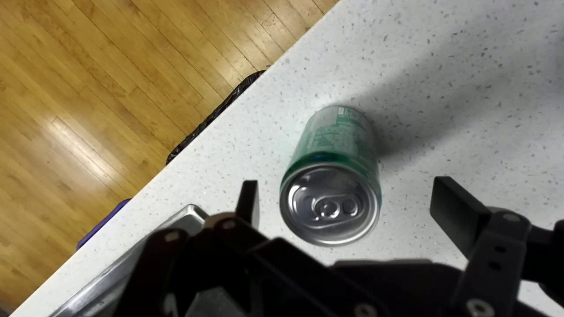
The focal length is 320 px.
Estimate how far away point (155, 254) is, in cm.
10.0
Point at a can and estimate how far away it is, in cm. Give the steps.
Location: (329, 186)
Endpoints: (283, 175), (378, 175)
Span in the image = 378 - 283 = 95 px
Physical span: about 4.9 cm
Depth = focal length * physical span / span in the image = 320 * 4.9 / 95 = 16.5 cm
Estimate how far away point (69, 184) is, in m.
1.454
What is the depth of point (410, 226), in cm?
28.1
